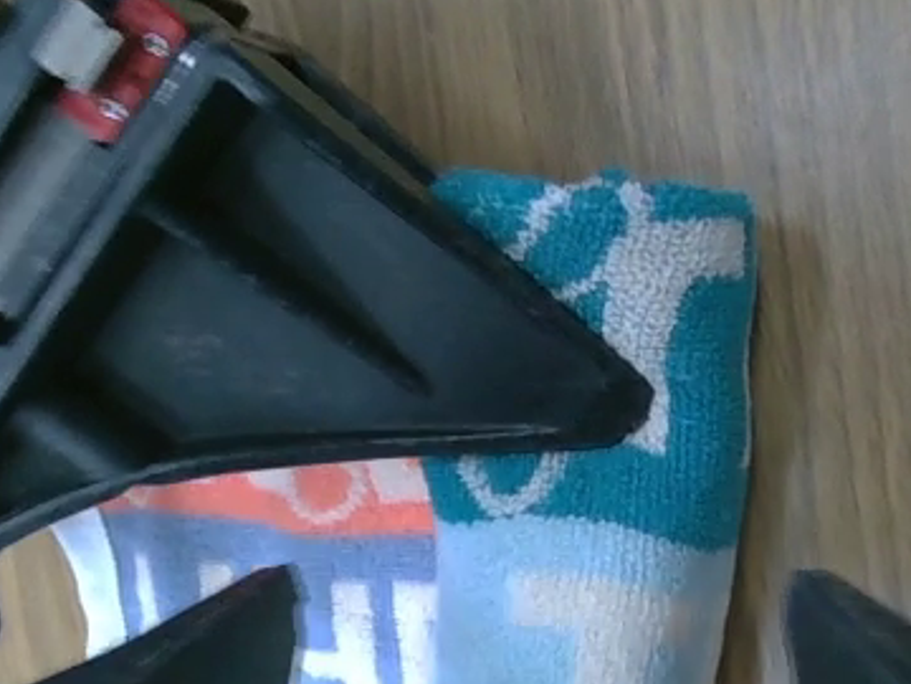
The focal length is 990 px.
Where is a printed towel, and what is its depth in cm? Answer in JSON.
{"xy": [575, 616], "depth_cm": 16.4}
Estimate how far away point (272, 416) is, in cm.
15.9
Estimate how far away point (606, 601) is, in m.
0.163
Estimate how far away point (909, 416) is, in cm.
17.6
